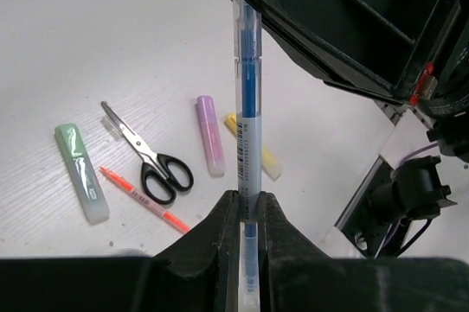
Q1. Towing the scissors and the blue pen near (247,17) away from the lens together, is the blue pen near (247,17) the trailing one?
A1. yes

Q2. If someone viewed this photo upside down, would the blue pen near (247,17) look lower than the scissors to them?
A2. yes

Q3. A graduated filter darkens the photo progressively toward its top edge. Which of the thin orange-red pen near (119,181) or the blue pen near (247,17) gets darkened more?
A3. the blue pen

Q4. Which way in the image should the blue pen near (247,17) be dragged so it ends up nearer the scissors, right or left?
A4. left

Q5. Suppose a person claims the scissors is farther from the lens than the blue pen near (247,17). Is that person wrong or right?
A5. right

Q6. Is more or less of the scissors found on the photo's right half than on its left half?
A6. less

